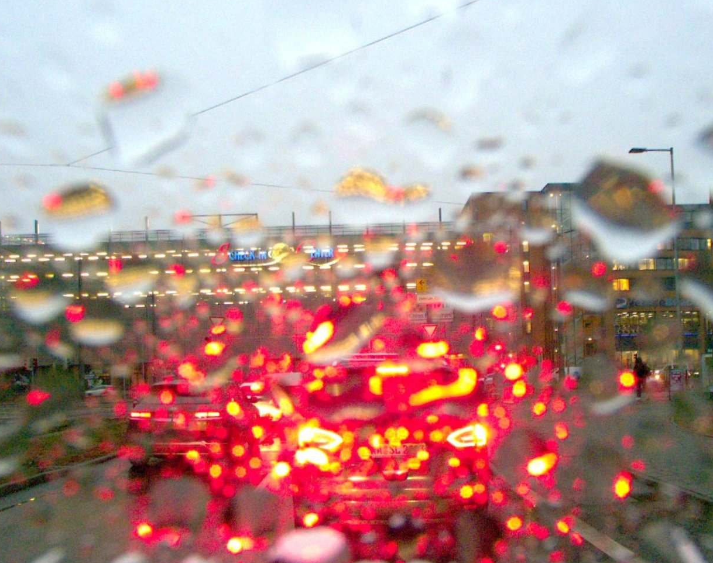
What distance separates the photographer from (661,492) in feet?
23.1

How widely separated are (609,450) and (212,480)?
7097 mm

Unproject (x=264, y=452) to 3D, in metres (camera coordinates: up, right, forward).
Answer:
(-5.32, -2.88, 17.36)

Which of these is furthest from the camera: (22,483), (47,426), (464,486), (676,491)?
(47,426)

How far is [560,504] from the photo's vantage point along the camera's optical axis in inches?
250

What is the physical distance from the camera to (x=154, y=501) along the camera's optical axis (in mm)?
9274

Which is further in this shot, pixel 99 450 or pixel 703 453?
pixel 99 450

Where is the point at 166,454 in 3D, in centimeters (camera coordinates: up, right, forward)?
(-298, -330, 966)

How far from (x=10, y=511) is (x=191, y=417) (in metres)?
3.49

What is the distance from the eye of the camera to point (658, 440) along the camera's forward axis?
10.4 metres

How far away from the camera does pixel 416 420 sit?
4.68 meters

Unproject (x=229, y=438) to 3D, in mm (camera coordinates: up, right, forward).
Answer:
(-2752, -2252, 9838)

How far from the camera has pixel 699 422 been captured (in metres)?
13.1

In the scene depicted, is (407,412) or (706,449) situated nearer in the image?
(407,412)

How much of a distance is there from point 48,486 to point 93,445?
4442 mm

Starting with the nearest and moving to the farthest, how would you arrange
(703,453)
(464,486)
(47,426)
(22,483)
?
(464,486) < (22,483) < (703,453) < (47,426)

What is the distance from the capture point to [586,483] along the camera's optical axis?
7563 millimetres

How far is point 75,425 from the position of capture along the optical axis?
19.1 m

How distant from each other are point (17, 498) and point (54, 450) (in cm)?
432

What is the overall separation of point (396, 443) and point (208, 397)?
6.20 meters

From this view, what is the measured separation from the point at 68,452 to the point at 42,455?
71cm

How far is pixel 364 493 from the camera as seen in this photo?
4.55 m

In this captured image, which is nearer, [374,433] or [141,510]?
[374,433]
